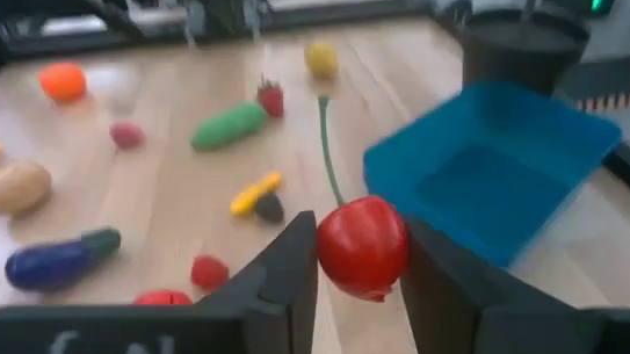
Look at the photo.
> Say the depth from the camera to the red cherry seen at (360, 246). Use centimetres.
9.5
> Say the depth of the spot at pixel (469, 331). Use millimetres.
63
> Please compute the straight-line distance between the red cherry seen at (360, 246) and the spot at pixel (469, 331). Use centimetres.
3.6
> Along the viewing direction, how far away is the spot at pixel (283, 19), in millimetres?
671
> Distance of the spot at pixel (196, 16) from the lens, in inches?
25.6
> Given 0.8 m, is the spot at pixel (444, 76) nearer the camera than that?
yes
